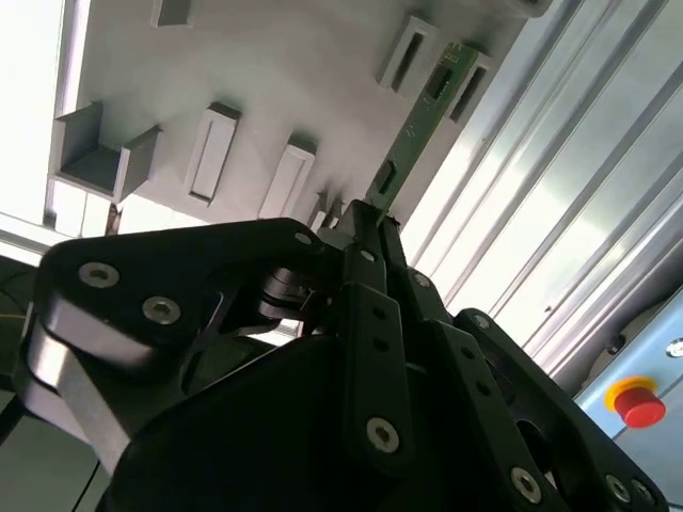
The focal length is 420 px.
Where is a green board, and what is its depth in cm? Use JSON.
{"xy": [451, 72], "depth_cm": 14.1}
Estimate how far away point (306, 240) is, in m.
0.12
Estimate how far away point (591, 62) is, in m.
0.23
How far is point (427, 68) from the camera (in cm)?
22.8
